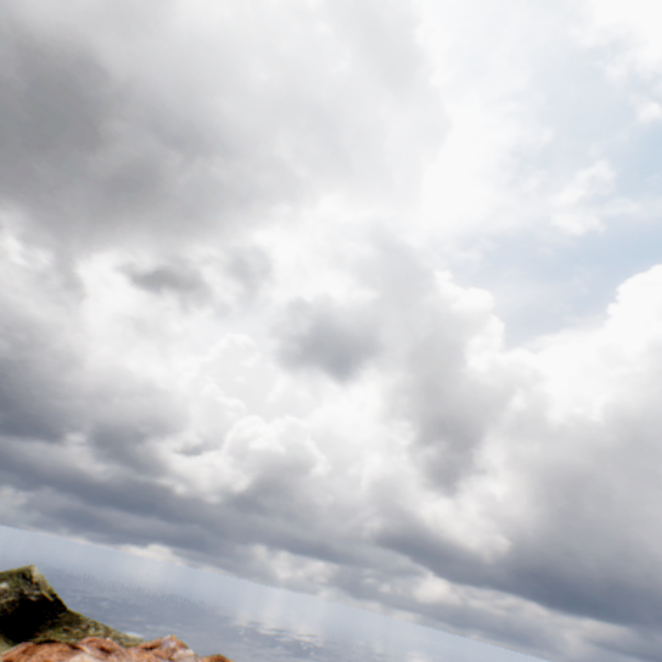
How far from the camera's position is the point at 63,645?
28.1m

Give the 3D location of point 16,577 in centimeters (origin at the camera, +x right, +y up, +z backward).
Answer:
(-2671, -2041, -4044)

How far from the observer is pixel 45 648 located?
89.6 ft

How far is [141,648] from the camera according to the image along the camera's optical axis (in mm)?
35857

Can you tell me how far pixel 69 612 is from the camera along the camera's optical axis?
40.5 m

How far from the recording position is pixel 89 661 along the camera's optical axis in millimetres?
26247

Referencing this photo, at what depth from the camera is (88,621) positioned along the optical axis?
40111 millimetres

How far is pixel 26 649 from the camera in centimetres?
2746

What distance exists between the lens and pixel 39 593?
40.5 m

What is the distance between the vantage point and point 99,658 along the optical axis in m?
28.3
